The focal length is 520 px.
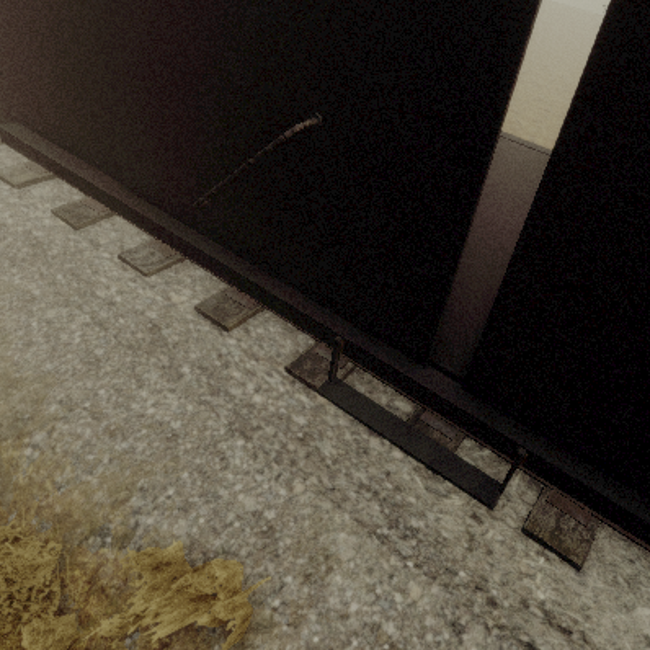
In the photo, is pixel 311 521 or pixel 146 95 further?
pixel 311 521

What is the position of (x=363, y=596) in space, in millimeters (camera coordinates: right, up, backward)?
(249, -1622, -3190)

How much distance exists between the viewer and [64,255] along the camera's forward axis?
5137 millimetres

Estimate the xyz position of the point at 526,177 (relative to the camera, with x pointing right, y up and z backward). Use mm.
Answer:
(1832, 1336, -4487)

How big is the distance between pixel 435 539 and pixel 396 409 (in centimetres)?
101

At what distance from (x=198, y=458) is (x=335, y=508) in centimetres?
102

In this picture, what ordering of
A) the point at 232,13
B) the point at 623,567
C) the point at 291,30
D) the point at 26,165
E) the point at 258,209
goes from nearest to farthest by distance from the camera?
the point at 291,30
the point at 232,13
the point at 258,209
the point at 623,567
the point at 26,165

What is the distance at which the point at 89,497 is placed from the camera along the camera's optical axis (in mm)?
3643

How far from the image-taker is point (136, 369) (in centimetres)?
435

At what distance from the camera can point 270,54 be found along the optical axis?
2.30 meters

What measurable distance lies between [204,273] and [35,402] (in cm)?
174

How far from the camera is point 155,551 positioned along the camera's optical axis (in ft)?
10.4

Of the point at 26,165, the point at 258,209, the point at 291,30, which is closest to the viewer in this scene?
the point at 291,30

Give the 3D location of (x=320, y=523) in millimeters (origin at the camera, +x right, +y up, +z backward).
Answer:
(-5, -1295, -3508)

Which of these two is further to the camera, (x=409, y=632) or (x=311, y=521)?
(x=311, y=521)

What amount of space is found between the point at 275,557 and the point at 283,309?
1551mm

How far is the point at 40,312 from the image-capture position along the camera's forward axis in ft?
15.5

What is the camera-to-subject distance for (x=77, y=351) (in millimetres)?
4438

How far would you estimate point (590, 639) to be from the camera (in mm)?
2966

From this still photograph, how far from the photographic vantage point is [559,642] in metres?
2.98

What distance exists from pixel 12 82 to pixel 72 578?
3.41 m

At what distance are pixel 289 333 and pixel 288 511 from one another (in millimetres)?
1530
